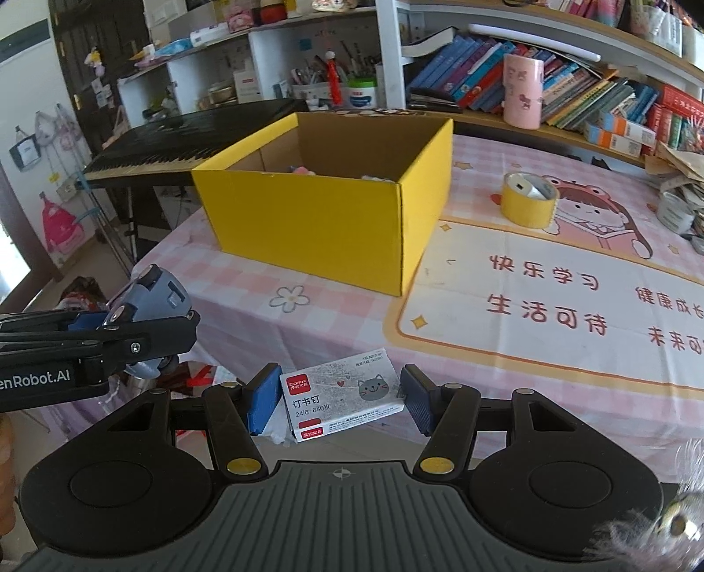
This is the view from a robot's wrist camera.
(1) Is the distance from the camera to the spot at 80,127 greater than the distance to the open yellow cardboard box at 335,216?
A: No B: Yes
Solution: B
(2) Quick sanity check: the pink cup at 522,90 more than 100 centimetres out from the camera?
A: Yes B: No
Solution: B
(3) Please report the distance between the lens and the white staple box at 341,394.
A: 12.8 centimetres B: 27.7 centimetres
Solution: A
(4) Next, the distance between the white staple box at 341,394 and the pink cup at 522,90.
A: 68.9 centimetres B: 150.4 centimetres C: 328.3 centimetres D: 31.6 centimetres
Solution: A
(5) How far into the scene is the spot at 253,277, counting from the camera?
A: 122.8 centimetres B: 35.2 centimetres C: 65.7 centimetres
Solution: B
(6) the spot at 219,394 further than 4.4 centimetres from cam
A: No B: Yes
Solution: B
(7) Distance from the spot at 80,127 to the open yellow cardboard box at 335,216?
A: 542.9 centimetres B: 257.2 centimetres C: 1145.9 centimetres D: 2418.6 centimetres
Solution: B
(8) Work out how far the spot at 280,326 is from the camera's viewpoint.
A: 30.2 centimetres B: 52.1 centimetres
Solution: A
